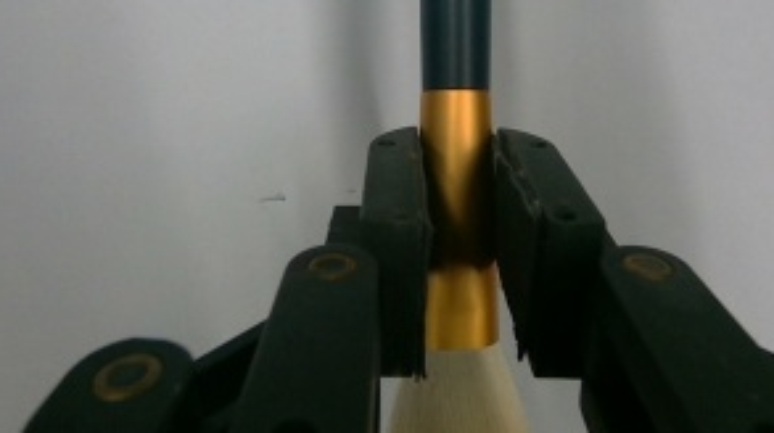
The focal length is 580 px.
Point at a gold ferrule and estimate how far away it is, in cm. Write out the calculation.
Location: (460, 307)
Edge pixels: (455, 90), (462, 346)
Span in the image = √((462 - 455)² + (346 - 90)²) = 256 px
Actual span ≈ 3.8 cm
Distance from the camera = focal length · actual span / span in the image = 580 · 3.8 / 256 = 8.6 cm
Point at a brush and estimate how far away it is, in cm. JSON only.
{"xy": [458, 418], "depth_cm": 8.6}
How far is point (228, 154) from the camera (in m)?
0.139
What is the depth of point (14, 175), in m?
0.133
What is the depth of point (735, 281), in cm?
15.6
